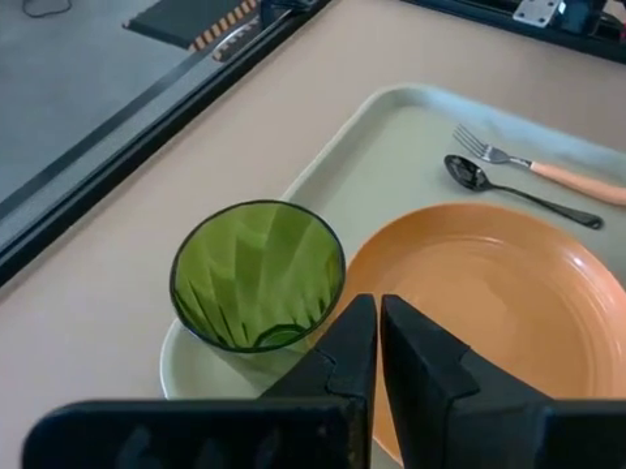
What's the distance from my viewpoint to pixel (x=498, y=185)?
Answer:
450 millimeters
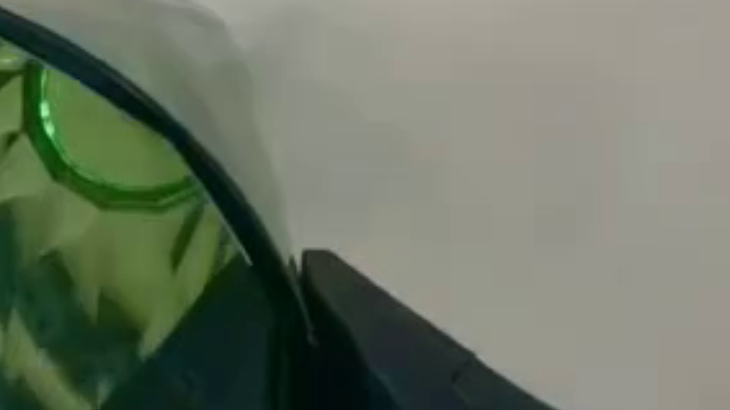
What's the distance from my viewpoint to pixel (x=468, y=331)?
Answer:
271 millimeters
